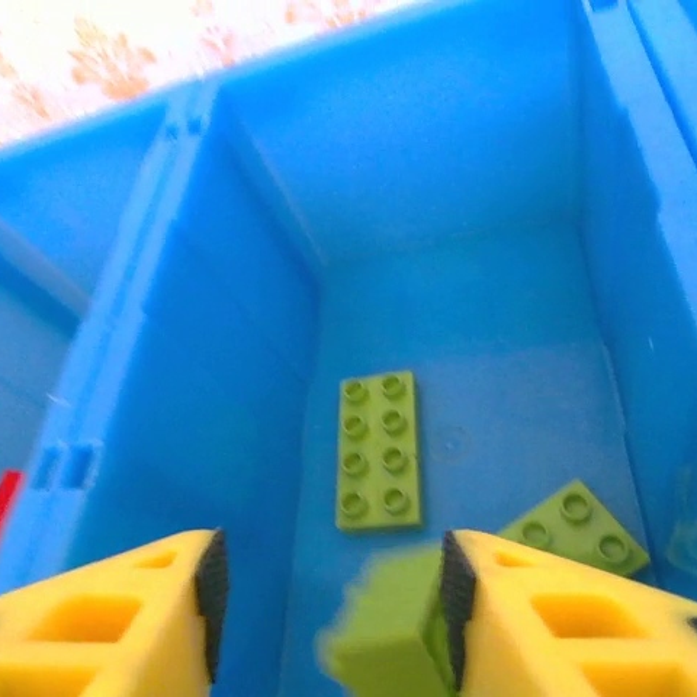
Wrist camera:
Prompt: Tapping the green square lego at 575,526 on its right side as the camera sees it: will that move the green square lego at 575,526 away from the blurred lime green lego at 394,639? Return JSON.
Response: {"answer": "no"}

Prompt: Which side of the green square lego at 575,526, right or left, should a spoon go if it must sit between the green square lego at 575,526 and the blurred lime green lego at 394,639 in the picture? Return JSON.
Response: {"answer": "left"}

